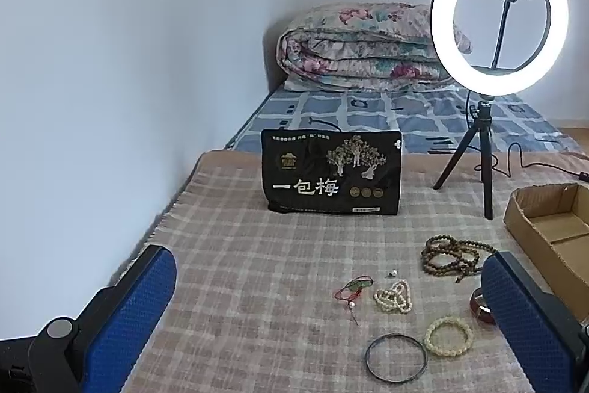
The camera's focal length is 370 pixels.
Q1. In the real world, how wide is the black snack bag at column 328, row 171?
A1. Approximately 14.2 cm

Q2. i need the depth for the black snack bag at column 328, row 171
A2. Approximately 62.6 cm

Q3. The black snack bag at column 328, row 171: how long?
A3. Approximately 23.5 cm

